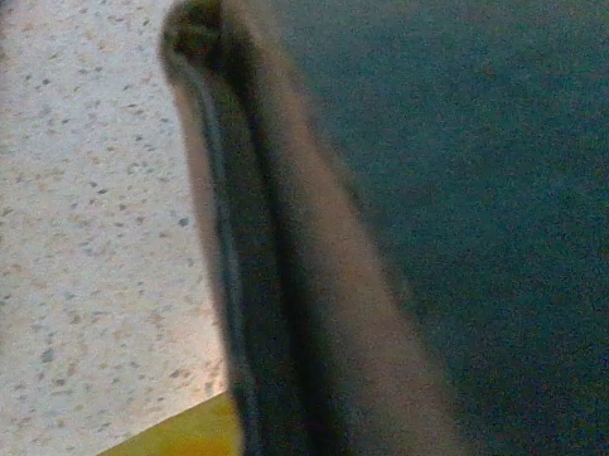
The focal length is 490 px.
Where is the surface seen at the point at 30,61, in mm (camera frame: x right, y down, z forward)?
(-108, -66, 186)

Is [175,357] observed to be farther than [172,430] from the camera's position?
Yes

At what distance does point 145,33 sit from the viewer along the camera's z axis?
0.193 m

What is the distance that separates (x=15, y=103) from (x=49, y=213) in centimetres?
4.8

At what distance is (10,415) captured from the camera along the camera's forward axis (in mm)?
149

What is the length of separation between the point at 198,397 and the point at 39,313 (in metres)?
0.061

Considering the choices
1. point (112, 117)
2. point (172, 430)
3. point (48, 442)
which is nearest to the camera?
point (172, 430)

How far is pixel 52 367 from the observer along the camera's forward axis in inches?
6.09

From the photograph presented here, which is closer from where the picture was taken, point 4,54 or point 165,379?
point 165,379

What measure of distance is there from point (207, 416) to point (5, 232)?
13.0cm

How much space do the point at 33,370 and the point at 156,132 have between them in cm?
9.3

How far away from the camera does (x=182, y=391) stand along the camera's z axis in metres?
0.155

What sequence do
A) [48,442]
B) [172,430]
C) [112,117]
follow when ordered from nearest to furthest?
[172,430]
[48,442]
[112,117]

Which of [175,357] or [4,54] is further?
[4,54]

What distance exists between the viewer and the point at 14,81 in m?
0.183

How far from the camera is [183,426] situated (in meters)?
0.073

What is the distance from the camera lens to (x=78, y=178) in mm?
174

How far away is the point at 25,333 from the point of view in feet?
0.515

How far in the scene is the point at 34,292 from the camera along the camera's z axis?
0.161 meters

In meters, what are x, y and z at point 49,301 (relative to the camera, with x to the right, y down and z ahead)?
(-0.087, 0.025, 0.160)

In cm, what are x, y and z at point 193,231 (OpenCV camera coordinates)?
(-3.9, 0.1, 17.1)

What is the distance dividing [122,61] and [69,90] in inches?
0.92

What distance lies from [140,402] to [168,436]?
94 millimetres
